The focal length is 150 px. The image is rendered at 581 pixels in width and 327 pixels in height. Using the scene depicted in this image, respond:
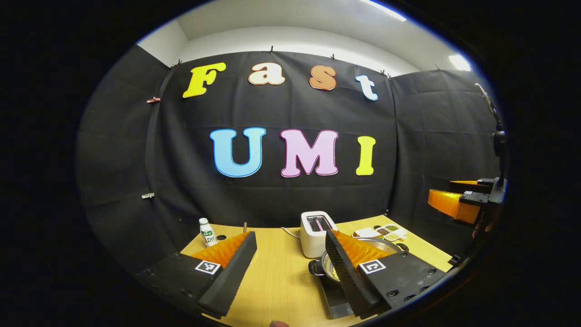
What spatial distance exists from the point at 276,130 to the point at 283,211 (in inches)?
22.25

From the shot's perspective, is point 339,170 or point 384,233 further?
point 339,170

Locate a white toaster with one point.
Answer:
(315, 231)

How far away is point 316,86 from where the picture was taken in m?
0.824

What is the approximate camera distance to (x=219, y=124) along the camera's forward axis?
2.563 feet

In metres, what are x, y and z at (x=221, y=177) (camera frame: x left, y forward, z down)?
(0.410, 0.805, 0.079)

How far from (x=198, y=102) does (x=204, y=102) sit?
5.5 centimetres

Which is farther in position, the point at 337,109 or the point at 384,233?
the point at 337,109

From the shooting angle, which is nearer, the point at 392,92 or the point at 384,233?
the point at 384,233

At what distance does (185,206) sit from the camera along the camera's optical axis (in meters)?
0.760

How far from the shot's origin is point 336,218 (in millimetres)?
914

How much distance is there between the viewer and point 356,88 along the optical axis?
0.856 metres

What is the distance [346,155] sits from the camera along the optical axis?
34.80 inches

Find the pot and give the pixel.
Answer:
[384, 242]

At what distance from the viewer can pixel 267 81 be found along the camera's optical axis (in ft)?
2.597

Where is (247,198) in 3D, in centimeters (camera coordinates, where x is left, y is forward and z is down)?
(25.7, 83.9, 22.4)

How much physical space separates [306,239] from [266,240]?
27.3 centimetres

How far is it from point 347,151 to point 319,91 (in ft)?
1.587

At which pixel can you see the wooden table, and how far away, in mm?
(281, 272), 412 mm

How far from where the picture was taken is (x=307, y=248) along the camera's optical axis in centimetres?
48.7

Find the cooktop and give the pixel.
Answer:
[336,302]

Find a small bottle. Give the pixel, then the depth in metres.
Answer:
(207,231), 0.476 metres
